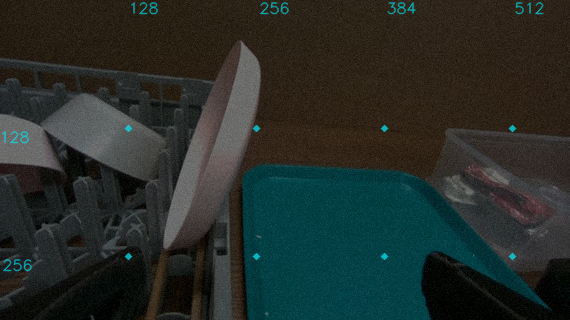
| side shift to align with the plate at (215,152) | Left: 40 millimetres |
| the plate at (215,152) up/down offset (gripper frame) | Up: 3 millimetres |
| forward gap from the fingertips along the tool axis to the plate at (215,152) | 81 millimetres |
